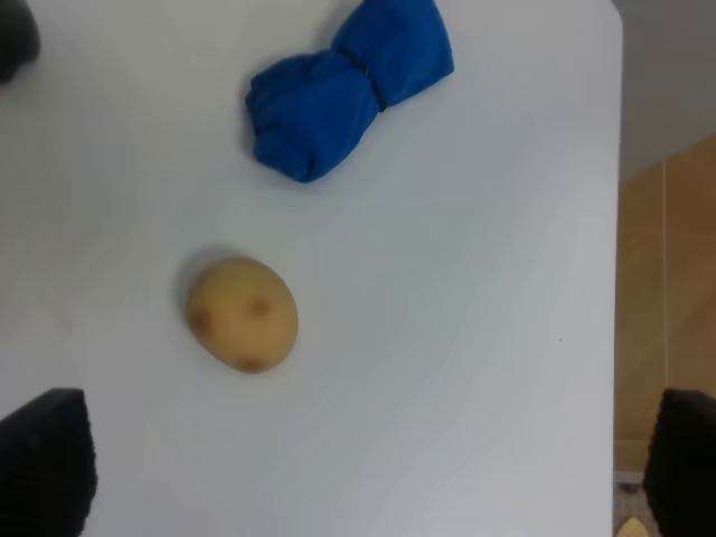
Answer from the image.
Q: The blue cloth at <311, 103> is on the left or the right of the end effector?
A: left
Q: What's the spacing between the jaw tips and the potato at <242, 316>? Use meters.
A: 0.291 m
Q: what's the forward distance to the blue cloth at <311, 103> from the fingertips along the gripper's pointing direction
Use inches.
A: 13.3 in
